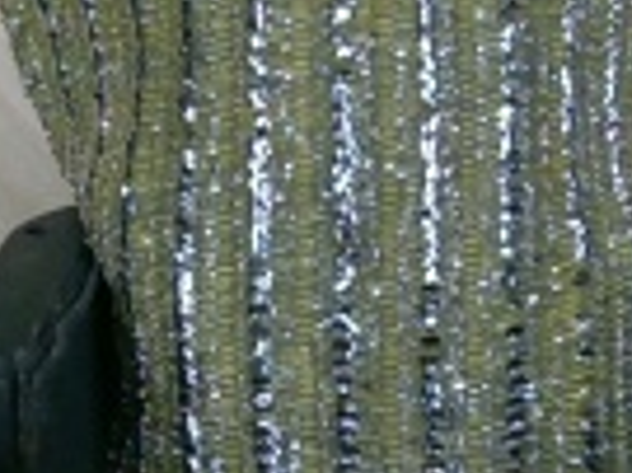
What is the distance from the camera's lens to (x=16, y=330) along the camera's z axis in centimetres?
7.3

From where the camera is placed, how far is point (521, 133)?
75 millimetres

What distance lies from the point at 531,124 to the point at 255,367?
27mm

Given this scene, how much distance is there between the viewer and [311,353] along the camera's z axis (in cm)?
7.7

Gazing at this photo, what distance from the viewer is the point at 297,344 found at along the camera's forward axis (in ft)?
0.253

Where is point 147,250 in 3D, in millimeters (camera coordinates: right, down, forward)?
(-13, 1, 78)

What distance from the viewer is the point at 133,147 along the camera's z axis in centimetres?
7.8

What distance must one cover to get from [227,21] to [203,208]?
1.4cm

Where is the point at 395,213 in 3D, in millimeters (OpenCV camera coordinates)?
(6, -2, 75)

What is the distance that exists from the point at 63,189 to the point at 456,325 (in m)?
0.101

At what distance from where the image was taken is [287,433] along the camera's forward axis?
3.09 inches

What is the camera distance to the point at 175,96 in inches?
2.97

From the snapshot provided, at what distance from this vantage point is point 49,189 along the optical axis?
0.532 ft

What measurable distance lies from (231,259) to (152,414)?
15 mm

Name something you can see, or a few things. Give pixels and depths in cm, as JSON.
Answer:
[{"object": "sparkly sponge", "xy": [358, 7], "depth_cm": 7.1}]
